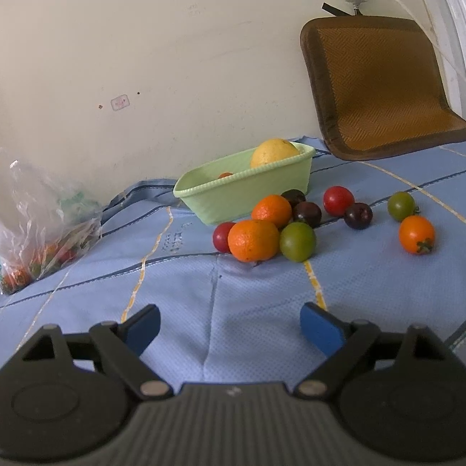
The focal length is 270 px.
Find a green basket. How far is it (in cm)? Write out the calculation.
Pixel: (229, 198)
Edges: (185, 204), (311, 158)
Apparent size = sqrt((311 - 185)**2 + (204 - 158)**2) = 134 px
Actual size ~ 15.0 cm
Distance = focal length * actual size / apparent size = 270 * 15.0 / 134 = 30.2 cm
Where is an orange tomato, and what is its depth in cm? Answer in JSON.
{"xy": [417, 235], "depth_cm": 15.3}
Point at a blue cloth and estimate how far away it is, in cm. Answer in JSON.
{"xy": [229, 316], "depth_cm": 17.6}
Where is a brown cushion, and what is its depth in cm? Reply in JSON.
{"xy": [379, 94], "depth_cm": 40.8}
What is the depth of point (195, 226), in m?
0.321
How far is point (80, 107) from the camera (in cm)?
39.1
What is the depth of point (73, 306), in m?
0.249
